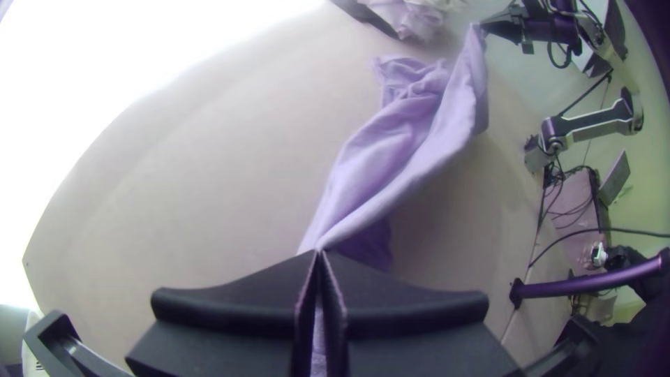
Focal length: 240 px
How far does the camera sit from pixel <518, 249>?
a: 185 millimeters
b: 633 millimeters
c: 100 millimeters
d: 343 millimeters
=> d
How far does the camera sit from pixel <417, 11>?
a: 190 millimeters
b: 806 millimeters
c: 92 millimeters
d: 391 millimeters
=> d
How far does the camera sit from pixel <272, 8>?
a: 2037 millimeters
b: 713 millimeters
c: 422 millimeters
d: 1205 millimeters
=> c
How far does the camera sit from pixel <474, 267>?
a: 313 millimeters
b: 1384 millimeters
c: 659 millimeters
d: 149 millimeters
=> a
How far does the camera sit from pixel <164, 48>?
a: 239 millimeters
b: 343 millimeters
=> b
How far does the camera sit from pixel <282, 72>?
a: 359 millimeters
b: 212 millimeters
c: 126 millimeters
=> a
Check whether the distance from the camera to pixel <495, 150> exceeds 300 millimeters.
a: No
b: Yes
=> b
Work out how far pixel <272, 8> is from pixel <518, 249>.
a: 1513 millimeters
b: 731 millimeters
=> b
